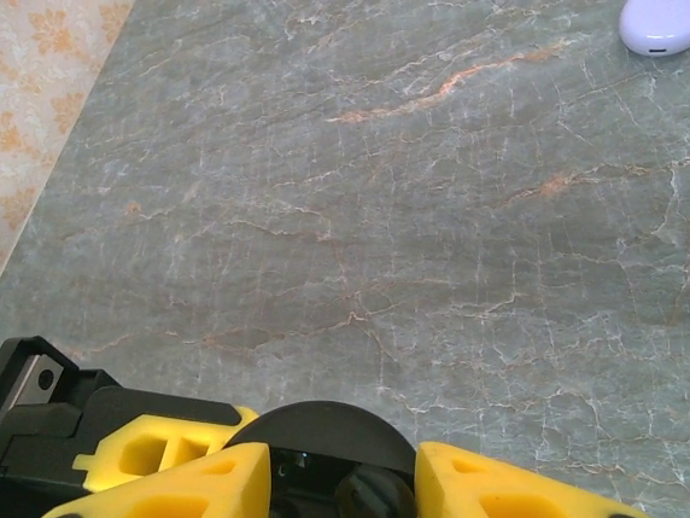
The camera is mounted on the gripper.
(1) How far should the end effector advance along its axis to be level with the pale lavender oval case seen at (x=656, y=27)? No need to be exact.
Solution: It's 24 centimeters.
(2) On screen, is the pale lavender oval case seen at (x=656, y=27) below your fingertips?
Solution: No.
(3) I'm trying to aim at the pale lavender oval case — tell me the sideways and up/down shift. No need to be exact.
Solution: 18 centimeters to the right and 9 centimeters up in the gripper frame.
